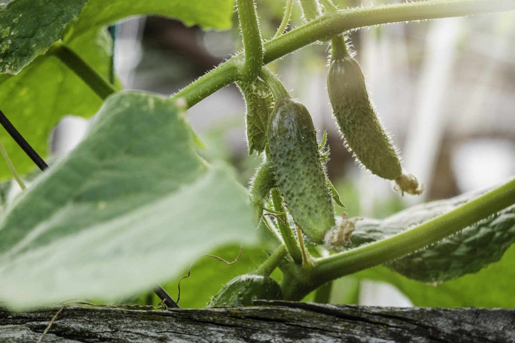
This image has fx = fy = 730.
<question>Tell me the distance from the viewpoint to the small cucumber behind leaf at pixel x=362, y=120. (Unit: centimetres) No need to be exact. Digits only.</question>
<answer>30</answer>
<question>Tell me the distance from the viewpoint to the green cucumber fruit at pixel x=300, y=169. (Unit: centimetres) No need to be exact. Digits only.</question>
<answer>27</answer>
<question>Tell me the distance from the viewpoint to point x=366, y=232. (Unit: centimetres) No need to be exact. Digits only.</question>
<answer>36</answer>
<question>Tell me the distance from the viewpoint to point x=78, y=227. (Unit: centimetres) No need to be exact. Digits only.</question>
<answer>20</answer>
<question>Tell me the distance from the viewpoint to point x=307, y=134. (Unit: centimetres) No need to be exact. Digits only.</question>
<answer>27</answer>
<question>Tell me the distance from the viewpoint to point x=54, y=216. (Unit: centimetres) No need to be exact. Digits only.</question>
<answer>21</answer>
